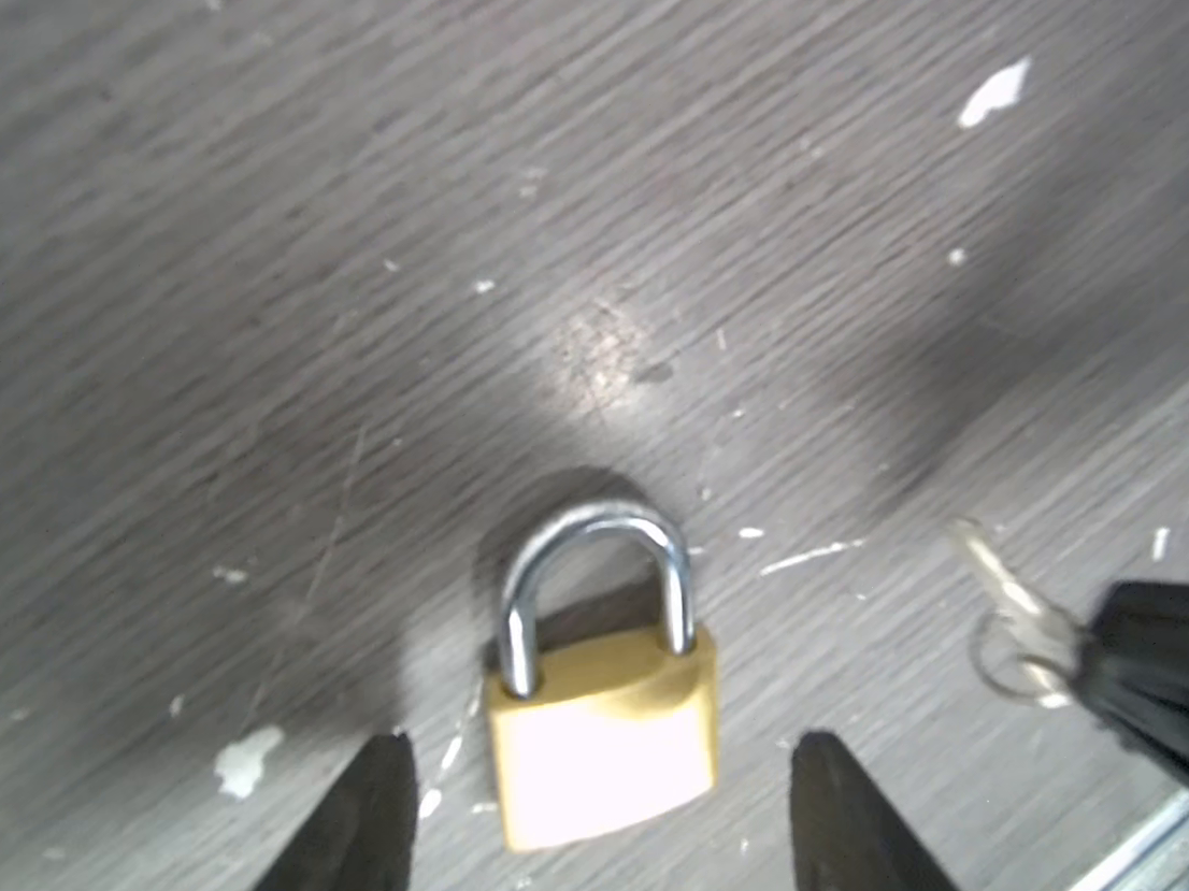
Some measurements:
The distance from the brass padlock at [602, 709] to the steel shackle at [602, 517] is three centimetres.
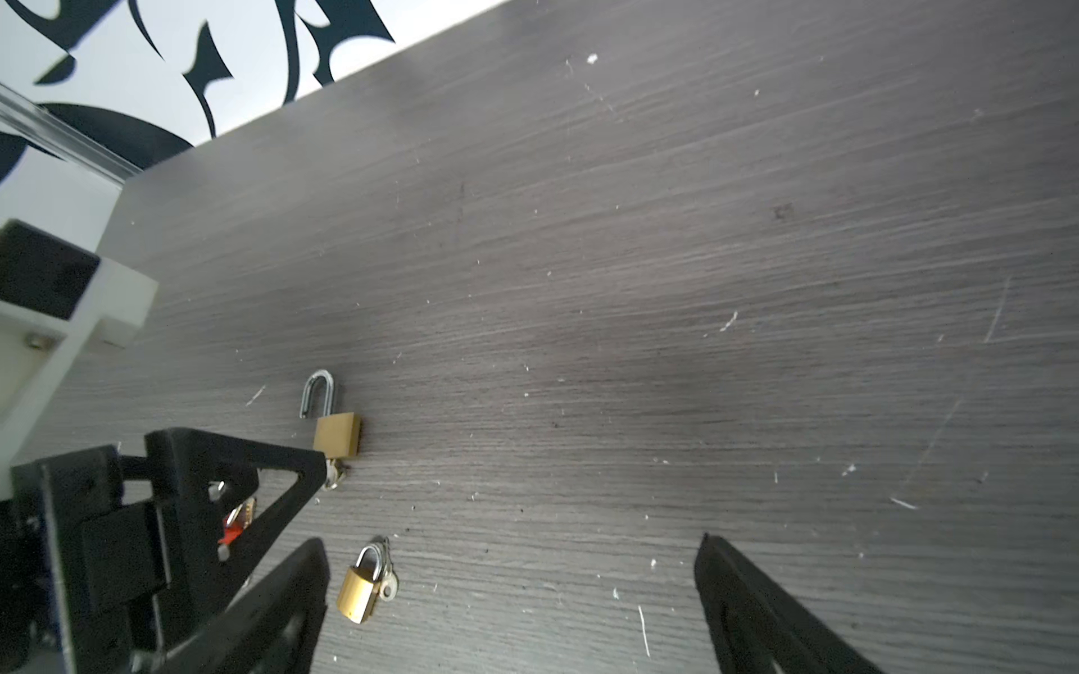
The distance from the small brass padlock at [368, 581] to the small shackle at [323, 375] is fourteen centimetres.
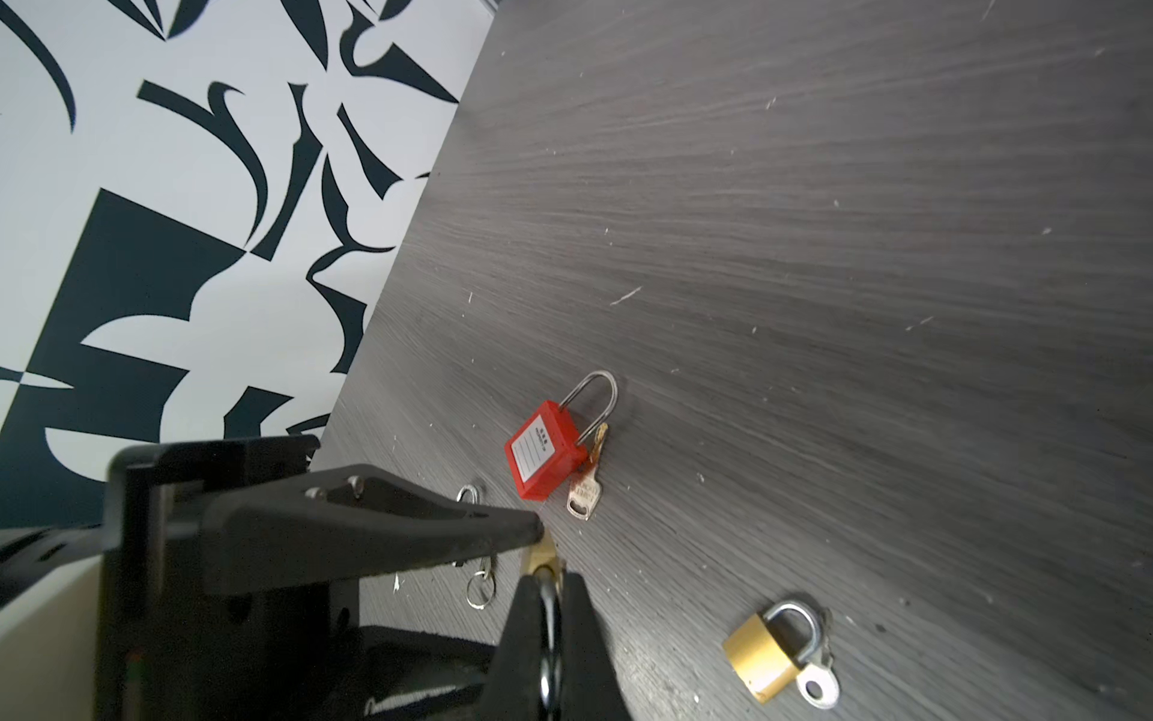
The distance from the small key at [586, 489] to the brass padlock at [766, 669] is eleven centimetres.
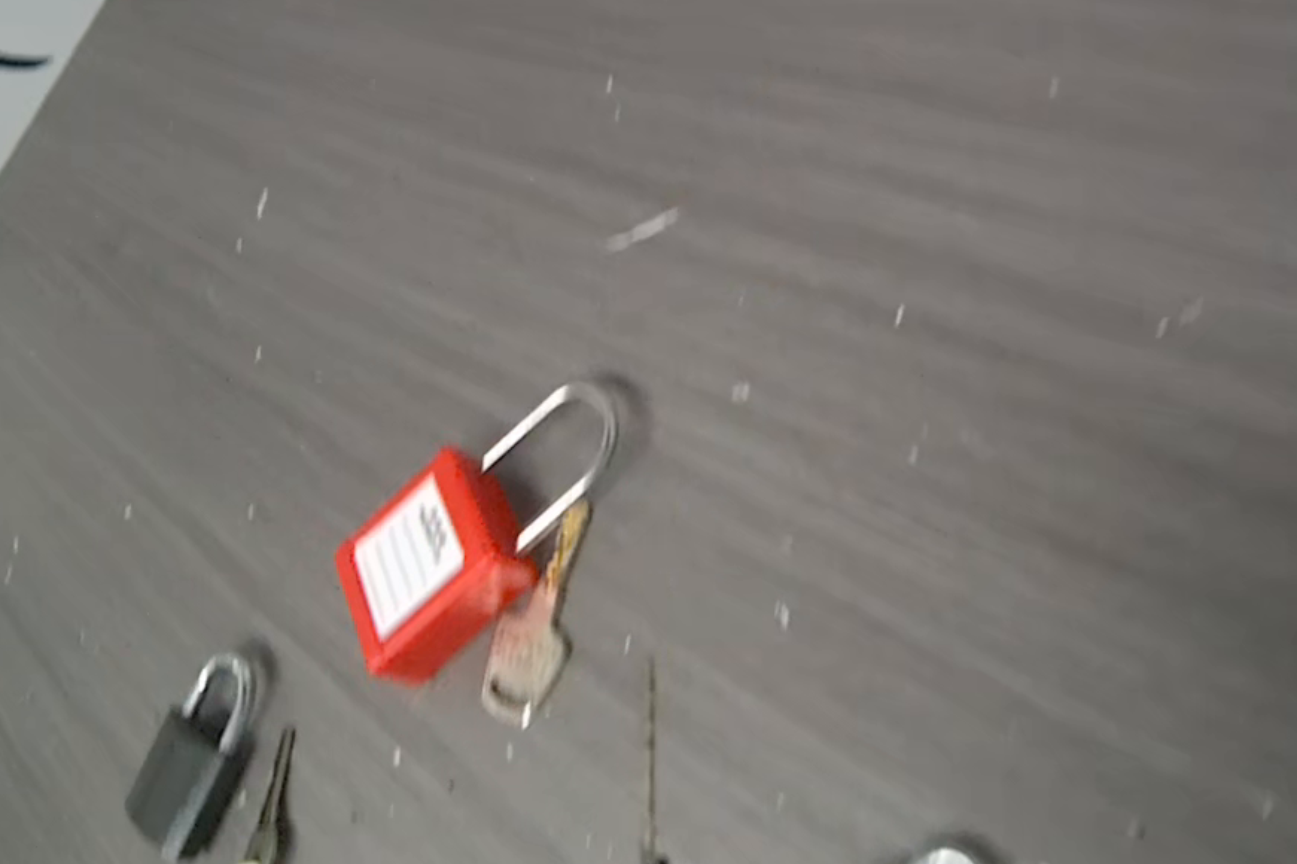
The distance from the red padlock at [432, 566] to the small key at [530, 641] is three centimetres.
